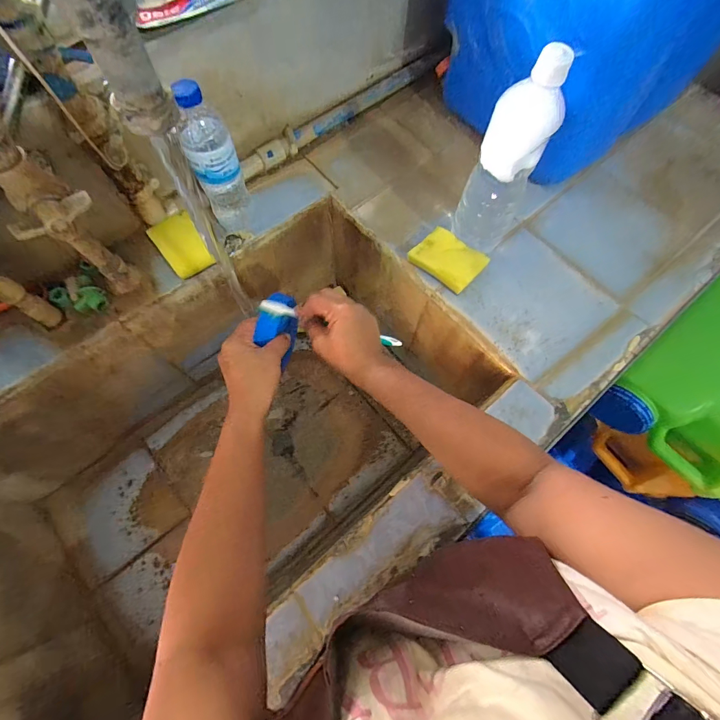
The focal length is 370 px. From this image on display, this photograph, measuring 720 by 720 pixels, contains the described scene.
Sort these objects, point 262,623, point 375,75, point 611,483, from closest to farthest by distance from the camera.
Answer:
point 262,623 < point 375,75 < point 611,483

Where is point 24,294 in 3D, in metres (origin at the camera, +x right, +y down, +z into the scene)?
(-0.426, -0.083, 0.465)

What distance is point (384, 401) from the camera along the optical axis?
0.397 meters

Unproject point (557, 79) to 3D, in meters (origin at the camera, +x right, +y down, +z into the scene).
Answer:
(0.192, -0.273, 0.357)

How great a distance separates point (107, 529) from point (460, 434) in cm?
68.1

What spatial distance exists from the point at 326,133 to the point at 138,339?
47.7cm

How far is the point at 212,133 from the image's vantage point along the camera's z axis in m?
0.453

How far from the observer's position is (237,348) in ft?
1.345

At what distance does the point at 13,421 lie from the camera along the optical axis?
52.4cm

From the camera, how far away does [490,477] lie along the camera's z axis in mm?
348

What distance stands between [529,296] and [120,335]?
61.7 centimetres

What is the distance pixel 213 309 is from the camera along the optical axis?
0.637 meters

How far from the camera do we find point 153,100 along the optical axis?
20.2 centimetres

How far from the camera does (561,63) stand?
1.135ft

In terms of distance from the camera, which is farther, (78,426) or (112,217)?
(78,426)

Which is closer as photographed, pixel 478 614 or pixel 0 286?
pixel 478 614

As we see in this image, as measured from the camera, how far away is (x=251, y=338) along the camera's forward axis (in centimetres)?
42.9

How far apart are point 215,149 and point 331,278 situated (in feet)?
1.230

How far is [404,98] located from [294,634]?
866 millimetres

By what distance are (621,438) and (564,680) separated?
0.839 m

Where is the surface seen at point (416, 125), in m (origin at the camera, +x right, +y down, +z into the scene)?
(0.104, -0.434, 0.678)

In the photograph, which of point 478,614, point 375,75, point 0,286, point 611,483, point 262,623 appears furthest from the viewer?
point 611,483

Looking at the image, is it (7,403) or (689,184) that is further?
(689,184)
